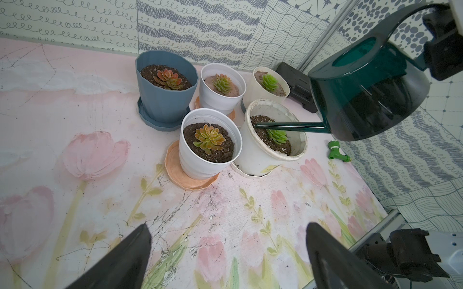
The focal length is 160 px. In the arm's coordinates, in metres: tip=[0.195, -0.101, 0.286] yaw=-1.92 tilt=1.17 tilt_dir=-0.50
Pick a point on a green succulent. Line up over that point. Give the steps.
Green succulent: pixel (277, 135)
Going straight down, the gripper lands at: (177, 264)
Error right in the picture ≈ 0.182 m
Error up in the picture ≈ 0.241 m
Picture right, in the arm's axes = (cos(yaw), sin(yaw)) = (cos(-1.92), sin(-1.92)) = (-0.342, -0.940)
Picture up, in the arm's axes = (-sin(yaw), cos(yaw)) = (0.940, -0.342)
Move = error right × picture right + error up × picture up = 0.182 × (-0.342, -0.940) + 0.241 × (0.940, -0.342) = (0.164, -0.254) m
New position = tip + move = (0.195, -0.101) + (0.164, -0.254) = (0.359, -0.355) m
Distance to move = √(0.164² + (-0.254)²) = 0.302 m
Lined up before moving (within 0.02 m)? 0.302 ≥ 0.02, so no
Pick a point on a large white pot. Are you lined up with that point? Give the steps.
Large white pot: pixel (255, 154)
Going straight down, the gripper lands at: (177, 264)
Error right in the picture ≈ 0.127 m
Error up in the picture ≈ 0.187 m
Picture right, in the arm's axes = (cos(yaw), sin(yaw)) = (cos(-1.92), sin(-1.92)) = (-0.342, -0.940)
Picture up, in the arm's axes = (-sin(yaw), cos(yaw)) = (0.940, -0.342)
Move = error right × picture right + error up × picture up = 0.127 × (-0.342, -0.940) + 0.187 × (0.940, -0.342) = (0.132, -0.183) m
New position = tip + move = (0.195, -0.101) + (0.132, -0.183) = (0.327, -0.284) m
Distance to move = √(0.132² + (-0.183)²) = 0.226 m
Lined up (within 0.02 m)? 0.226 ≥ 0.02, so no
